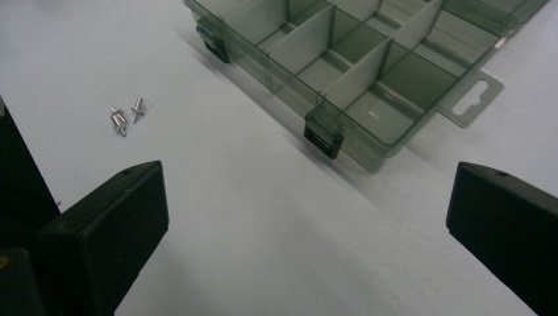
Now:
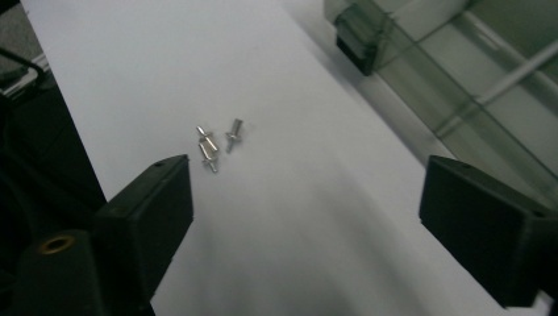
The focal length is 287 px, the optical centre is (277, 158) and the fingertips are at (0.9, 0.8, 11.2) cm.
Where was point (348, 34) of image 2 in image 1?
[204, 36]
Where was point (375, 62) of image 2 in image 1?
[227, 52]
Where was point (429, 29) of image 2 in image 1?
[263, 34]
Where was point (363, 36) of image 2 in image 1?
[211, 34]
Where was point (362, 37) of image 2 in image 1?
[211, 35]
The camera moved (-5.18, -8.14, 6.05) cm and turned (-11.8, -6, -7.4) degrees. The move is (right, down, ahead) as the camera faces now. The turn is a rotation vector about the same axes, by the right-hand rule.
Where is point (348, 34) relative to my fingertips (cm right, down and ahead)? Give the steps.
Same point in image 1: (204, 36)
Lens distortion: small
Without the rotation = (204, 36) rotated by (11.8, 6, 7.4) degrees = (250, -46)
Disparity in x = 250 − 348 = -98 px
Pixels from centre = 250 − 277 = -27 px
Depth = (focal length × move right − pixels from centre × move ahead) / disparity = (287 × (-5.18) − (-27) × 6.05) / (-98) = (-1486.66 − (-163.35)) / (-98) = -1323.31 / (-98) = 13.5 cm
Right of the camera = (x − centre x) × depth / focal length = (348 − 277) × 13.5 / 287 = 3.3 cm
Down from the camera = (y − centre y) × depth / focal length = (34 − 158) × 13.5 / 287 = -5.8 cm
From the fingertips = (right, down, depth) − fingertips = (3.3, -5.8, 13.5) − (0.9, 0.8, 11.2) = (2.4, -6.6, 2.3) cm
Is that point where the fingertips would close? no
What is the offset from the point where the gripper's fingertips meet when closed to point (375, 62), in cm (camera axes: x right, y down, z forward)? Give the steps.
Same point in image 1: (227, 52)
Lens distortion: small
Without the rotation = (227, 52) rotated by (11.8, 6, 7.4) degrees = (273, -24)
Disparity in x = 273 − 375 = -102 px
Pixels from centre = 273 − 277 = -4 px
Depth = (focal length × move right − pixels from centre × move ahead) / disparity = (287 × (-5.18) − (-4) × 6.05) / (-102) = (-1486.66 − (-24.2)) / (-102) = -1462.46 / (-102) = 14.3 cm
Right of the camera = (x − centre x) × depth / focal length = (375 − 277) × 14.3 / 287 = 4.9 cm
Down from the camera = (y − centre y) × depth / focal length = (62 − 158) × 14.3 / 287 = -4.8 cm
From the fingertips = (right, down, depth) − fingertips = (4.9, -4.8, 14.3) − (0.9, 0.8, 11.2) = (4.0, -5.6, 3.1) cm
Is that point where the fingertips would close? no
